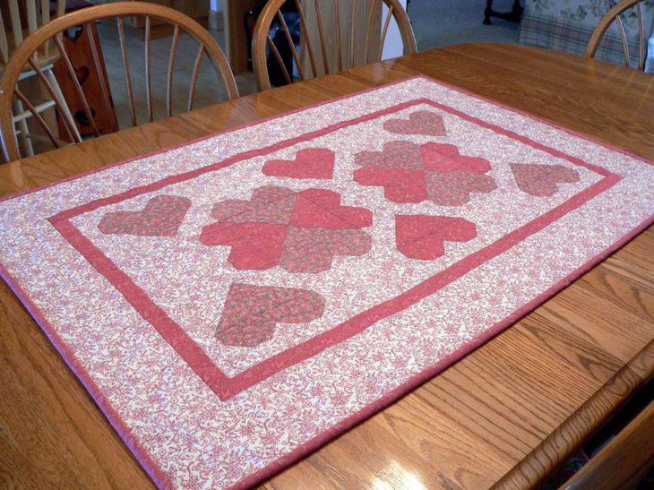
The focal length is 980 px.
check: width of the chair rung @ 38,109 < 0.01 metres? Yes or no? No.
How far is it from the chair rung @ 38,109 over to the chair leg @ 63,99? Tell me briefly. Straight line: 0.10 metres.
